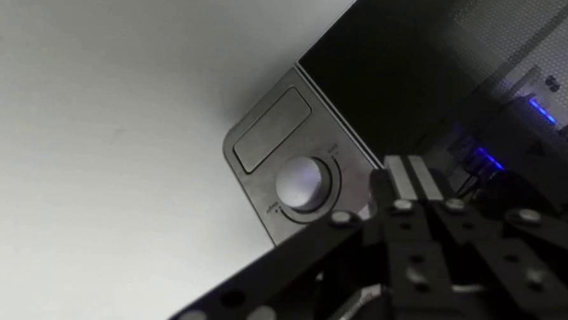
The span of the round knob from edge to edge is three centimetres.
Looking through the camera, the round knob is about twenty-four centimetres away.
